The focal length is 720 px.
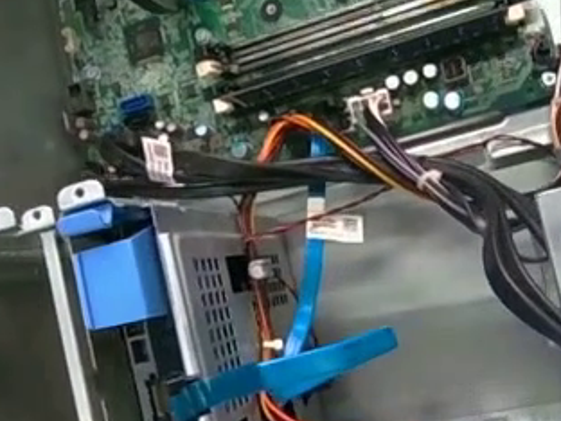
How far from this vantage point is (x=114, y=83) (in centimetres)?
39.4

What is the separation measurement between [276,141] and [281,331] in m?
0.087

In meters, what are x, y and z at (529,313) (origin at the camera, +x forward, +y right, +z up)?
(0.225, 0.079, -0.033)

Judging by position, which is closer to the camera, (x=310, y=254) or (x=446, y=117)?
(x=310, y=254)

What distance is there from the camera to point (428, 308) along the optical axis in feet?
1.173

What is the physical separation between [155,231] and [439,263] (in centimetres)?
16.7

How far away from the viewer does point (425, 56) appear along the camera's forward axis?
34.1cm

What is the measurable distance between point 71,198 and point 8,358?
9.9 cm

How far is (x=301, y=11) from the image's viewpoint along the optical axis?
1.196 feet

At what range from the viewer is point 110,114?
0.395m

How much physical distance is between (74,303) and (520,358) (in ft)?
0.710

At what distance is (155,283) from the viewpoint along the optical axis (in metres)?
0.237

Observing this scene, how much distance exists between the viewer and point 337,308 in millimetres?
372

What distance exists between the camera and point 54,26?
0.403 metres

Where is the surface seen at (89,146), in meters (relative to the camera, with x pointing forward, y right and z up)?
(0.394, -0.105, 0.035)

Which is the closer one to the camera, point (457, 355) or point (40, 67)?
point (457, 355)

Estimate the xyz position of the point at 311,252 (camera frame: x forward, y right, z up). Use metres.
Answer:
(0.305, 0.013, -0.018)

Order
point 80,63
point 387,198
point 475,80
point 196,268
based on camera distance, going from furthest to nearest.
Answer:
point 80,63 > point 387,198 > point 475,80 > point 196,268

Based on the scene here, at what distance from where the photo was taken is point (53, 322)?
335 mm

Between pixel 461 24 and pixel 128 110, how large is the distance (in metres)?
0.174

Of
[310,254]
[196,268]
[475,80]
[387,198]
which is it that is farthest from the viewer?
[387,198]

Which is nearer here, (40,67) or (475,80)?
(475,80)

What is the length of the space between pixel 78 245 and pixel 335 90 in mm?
164
